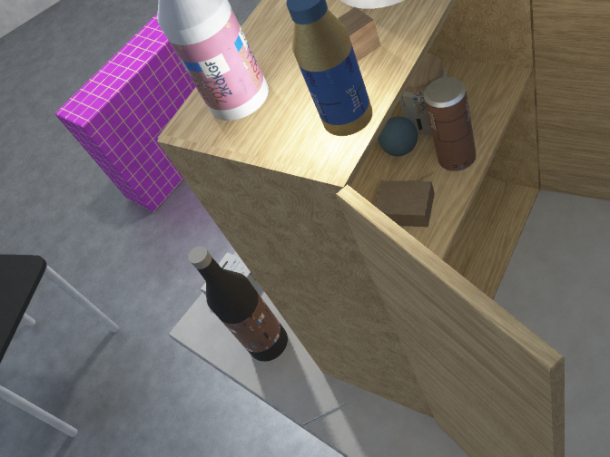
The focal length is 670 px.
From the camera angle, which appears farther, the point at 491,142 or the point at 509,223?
the point at 509,223

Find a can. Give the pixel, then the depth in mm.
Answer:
(450, 123), 844 mm

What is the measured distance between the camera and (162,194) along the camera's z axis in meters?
2.704

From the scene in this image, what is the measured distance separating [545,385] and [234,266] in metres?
0.896

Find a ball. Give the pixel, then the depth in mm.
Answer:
(398, 136), 927 mm

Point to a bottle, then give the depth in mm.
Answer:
(329, 67), 547 mm

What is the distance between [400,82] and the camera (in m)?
0.630

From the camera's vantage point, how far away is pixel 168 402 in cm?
218.6

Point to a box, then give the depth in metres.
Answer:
(406, 201), 0.885 metres

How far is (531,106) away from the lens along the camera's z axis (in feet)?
3.459

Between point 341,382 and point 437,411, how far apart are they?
22.4 centimetres

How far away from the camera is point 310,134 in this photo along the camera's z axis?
62.6 centimetres

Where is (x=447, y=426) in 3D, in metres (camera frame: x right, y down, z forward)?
(0.206, 0.286, 0.961)

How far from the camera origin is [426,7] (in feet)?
2.232

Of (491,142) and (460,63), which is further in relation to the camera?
(460,63)

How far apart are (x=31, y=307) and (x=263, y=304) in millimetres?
1804

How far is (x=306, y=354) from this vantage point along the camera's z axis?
1182 millimetres

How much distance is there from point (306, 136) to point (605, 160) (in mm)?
677

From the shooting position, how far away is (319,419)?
1105mm

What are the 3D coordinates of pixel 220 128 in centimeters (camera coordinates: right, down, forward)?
(-8.5, -10.0, 67.1)
